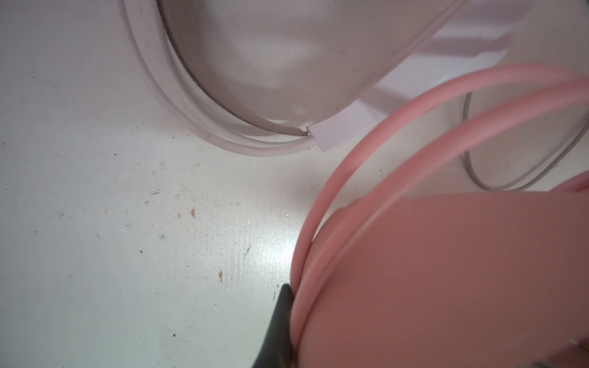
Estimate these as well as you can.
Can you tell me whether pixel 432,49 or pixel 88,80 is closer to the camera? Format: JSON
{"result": "pixel 432,49"}
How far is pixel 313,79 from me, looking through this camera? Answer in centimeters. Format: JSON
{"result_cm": 17.3}
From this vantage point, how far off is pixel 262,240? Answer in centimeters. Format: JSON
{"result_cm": 19.7}
